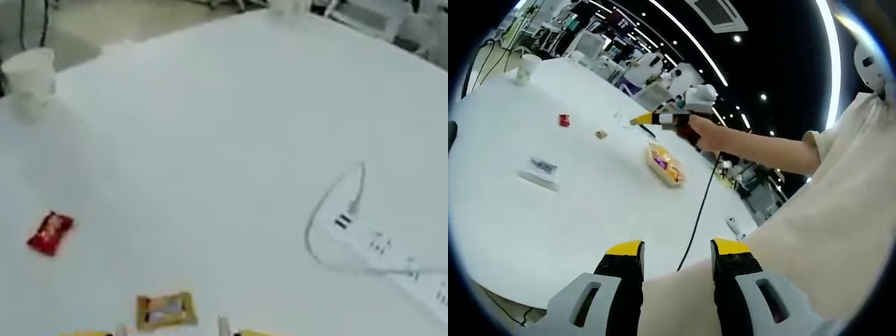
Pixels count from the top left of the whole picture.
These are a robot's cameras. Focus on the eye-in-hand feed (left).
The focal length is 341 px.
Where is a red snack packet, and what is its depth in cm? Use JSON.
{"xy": [48, 232], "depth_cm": 28.7}
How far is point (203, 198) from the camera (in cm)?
32.5
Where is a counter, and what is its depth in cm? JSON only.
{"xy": [185, 148], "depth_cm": 38.1}
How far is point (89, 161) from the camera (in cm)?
37.1
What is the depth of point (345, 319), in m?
0.22
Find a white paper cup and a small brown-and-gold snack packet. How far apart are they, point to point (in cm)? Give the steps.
White paper cup: at (29, 79), depth ≈ 39.7 cm
Small brown-and-gold snack packet: at (167, 310), depth ≈ 23.6 cm
Gap across the image ≈ 28.6 cm
Depth gap = 39.7 - 23.6 = 16.1 cm
Straight-line distance = √(gap across the image² + depth gap²) = √(28.6² + 16.1²) = 32.8 cm
